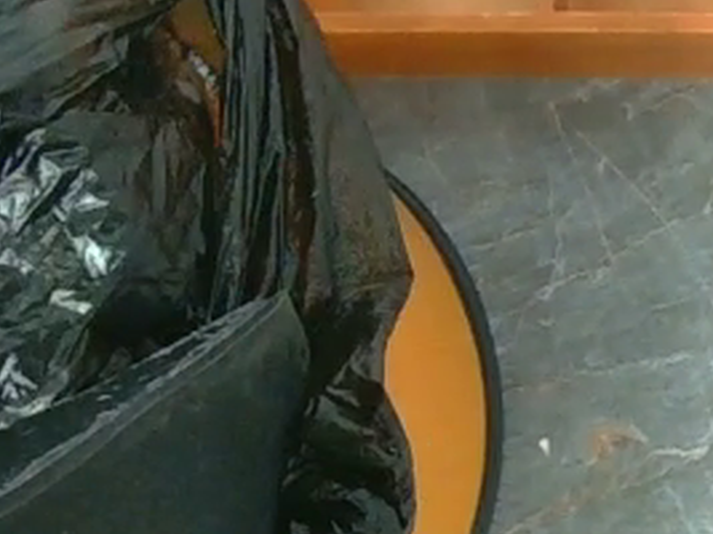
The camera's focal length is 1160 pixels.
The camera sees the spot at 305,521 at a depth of 6.1 in.
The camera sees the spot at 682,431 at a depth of 14.9 in.
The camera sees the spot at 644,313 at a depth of 15.3 in.
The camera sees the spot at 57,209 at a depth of 6.0 in.
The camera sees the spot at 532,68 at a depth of 15.9 in.
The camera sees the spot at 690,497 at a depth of 14.7 in.
